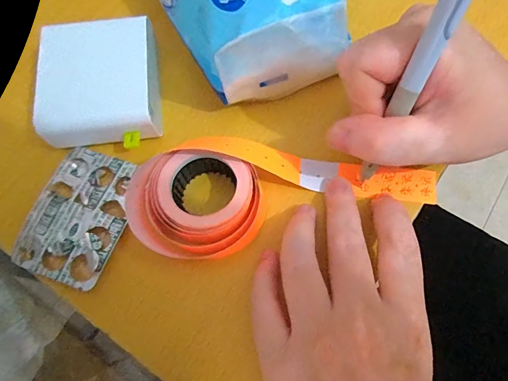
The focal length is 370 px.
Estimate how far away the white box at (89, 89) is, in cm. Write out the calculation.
Opposite edges: (97, 20), (97, 144)
Physical size ≈ 7.8 cm
Apparent size = 144 - 20 = 124 px
Distance = focal length * physical size / apparent size = 370 * 7.8 / 124 = 23.3 cm
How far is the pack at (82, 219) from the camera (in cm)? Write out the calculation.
Opposite edges: (108, 156), (48, 278)
Physical size ≈ 8.0 cm
Apparent size = sqrt((108 - 48)^2 + (278 - 156)^2) = 136 px
Distance = focal length * physical size / apparent size = 370 * 8.0 / 136 = 21.8 cm
